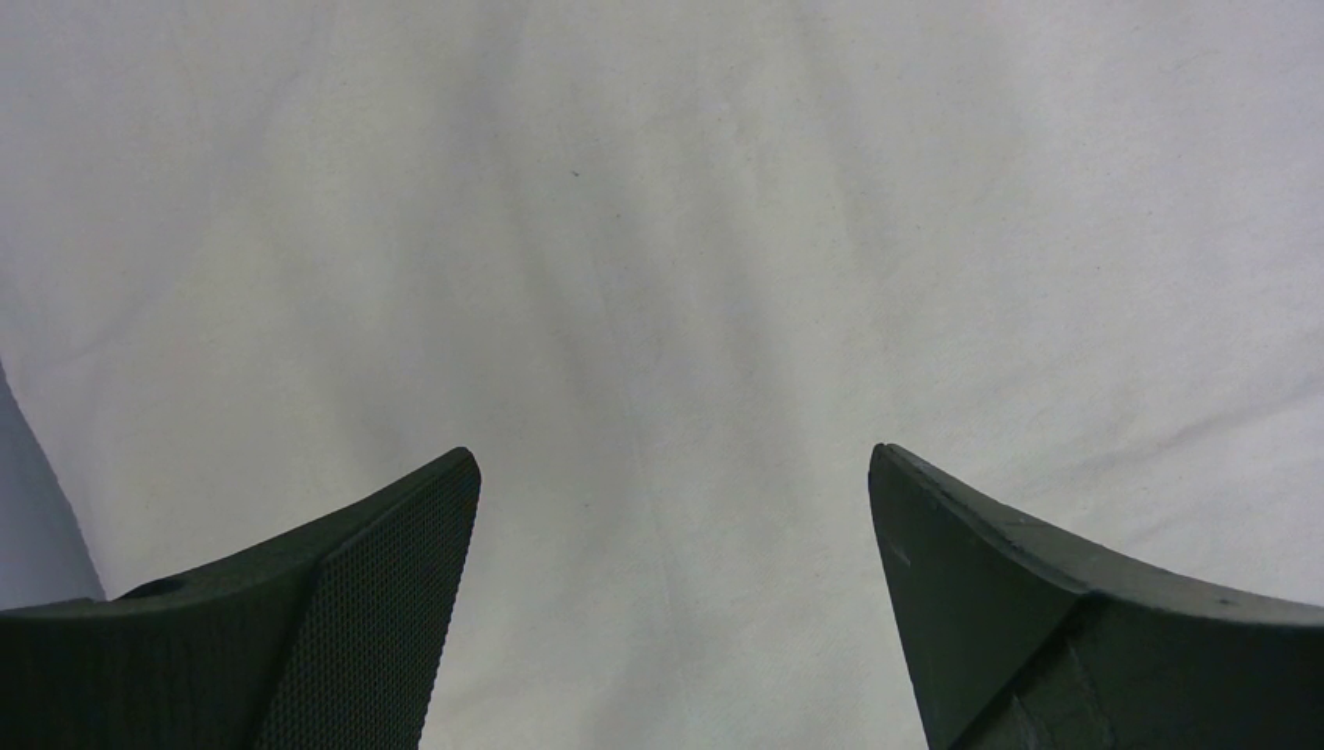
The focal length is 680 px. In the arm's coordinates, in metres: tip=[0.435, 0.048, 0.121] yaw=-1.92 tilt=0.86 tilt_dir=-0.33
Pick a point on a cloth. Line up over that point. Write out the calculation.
Cloth: pixel (664, 249)
Spot straight below the gripper: (679, 423)
Error right in the image ≈ -0.006 m
Error up in the image ≈ 0.064 m
Image right, in the arm's axes = (cos(yaw), sin(yaw)) = (cos(-1.92), sin(-1.92)) = (-0.342, -0.940)
Image up, in the arm's axes = (-sin(yaw), cos(yaw)) = (0.940, -0.342)
Move = error right × image right + error up × image up = -0.006 × (-0.342, -0.940) + 0.064 × (0.940, -0.342) = (0.062, -0.016) m
Goal = tip + move = (0.435, 0.048) + (0.062, -0.016) = (0.497, 0.032) m
Length of the move = √(0.062² + (-0.016)²) = 0.064 m
Lined up to begin with (within 0.02 m)? 0.064 ≥ 0.02, so no
